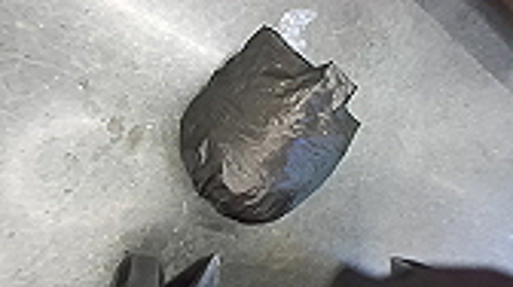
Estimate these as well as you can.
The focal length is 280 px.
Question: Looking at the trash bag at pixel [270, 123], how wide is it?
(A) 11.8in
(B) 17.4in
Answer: A

